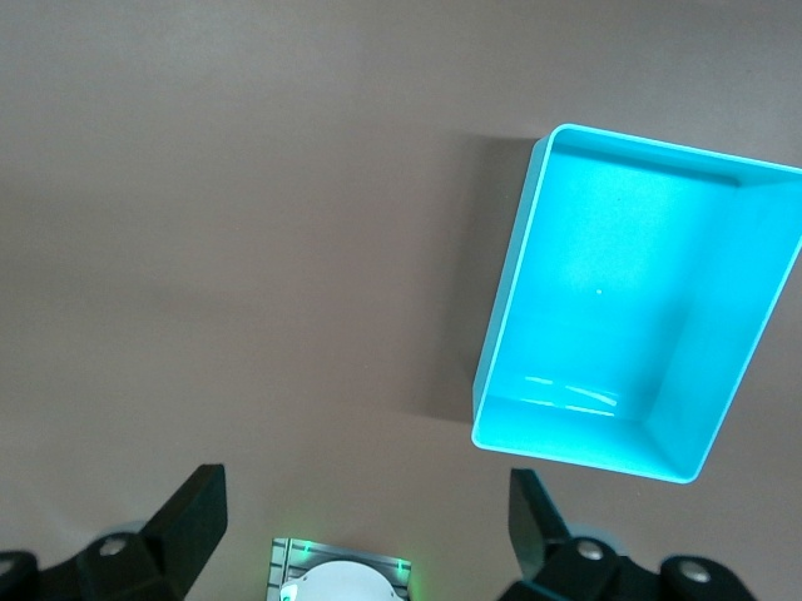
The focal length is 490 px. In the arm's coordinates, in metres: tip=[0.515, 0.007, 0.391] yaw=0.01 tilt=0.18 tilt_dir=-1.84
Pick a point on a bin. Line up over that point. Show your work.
Bin: at (501, 327)
Where the gripper would land: (408, 255)
Offset right in the picture ≈ 0.092 m
Offset up in the picture ≈ -0.052 m
Picture right, in the arm's axes = (cos(yaw), sin(yaw)) = (cos(0.01), sin(0.01)) = (1.000, 0.010)
Picture up, in the arm's axes = (-sin(yaw), cos(yaw)) = (-0.010, 1.000)
Move = offset right * picture right + offset up * picture up = 0.092 * (1.000, 0.010) + (-0.052) * (-0.010, 1.000) = (0.093, -0.051) m
New position = tip + move = (0.515, 0.007) + (0.093, -0.051) = (0.608, -0.044) m
Length of the move = sqrt(0.093^2 + (-0.051)^2) = 0.106 m
Lined up already (within 0.02 m)? 0.106 >= 0.02, so no
